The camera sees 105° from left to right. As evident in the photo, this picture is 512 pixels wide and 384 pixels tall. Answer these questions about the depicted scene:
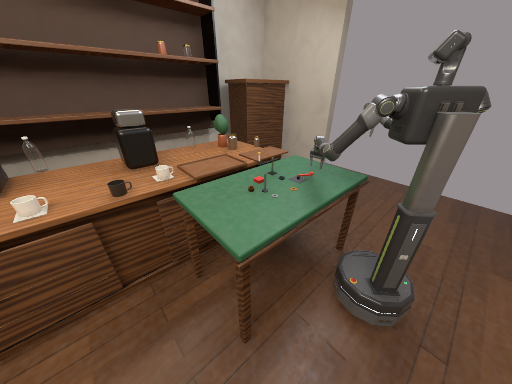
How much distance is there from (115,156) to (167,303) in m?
2.516

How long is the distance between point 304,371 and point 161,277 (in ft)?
4.345

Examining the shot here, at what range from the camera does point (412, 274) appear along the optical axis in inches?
70.71

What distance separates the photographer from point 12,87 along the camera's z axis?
2.047m

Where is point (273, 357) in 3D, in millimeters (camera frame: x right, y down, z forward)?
(111, 1051, 1239)

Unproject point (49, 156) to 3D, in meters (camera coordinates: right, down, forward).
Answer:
(-2.686, -0.462, 2.538)

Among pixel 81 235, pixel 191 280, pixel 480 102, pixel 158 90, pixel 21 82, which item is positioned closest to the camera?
pixel 480 102

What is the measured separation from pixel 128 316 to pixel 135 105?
266.4 centimetres

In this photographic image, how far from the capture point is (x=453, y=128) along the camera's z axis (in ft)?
2.794

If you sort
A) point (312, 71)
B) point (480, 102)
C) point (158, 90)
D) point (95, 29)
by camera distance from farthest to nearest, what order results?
1. point (312, 71)
2. point (158, 90)
3. point (95, 29)
4. point (480, 102)

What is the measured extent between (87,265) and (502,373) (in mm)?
2698

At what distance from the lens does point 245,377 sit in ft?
3.782

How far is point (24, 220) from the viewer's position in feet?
3.603

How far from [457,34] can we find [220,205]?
1.368m

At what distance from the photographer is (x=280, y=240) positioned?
1.038m

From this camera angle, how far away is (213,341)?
1317mm

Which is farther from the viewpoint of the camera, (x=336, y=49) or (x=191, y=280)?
(x=336, y=49)

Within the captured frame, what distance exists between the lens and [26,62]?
2.050 meters

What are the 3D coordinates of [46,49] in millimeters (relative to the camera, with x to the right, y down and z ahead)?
(-2071, -1408, 1929)

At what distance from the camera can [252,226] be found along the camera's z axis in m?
1.055

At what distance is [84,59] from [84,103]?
494mm

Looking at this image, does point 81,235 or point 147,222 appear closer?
point 81,235

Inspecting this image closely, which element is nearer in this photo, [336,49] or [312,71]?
[336,49]
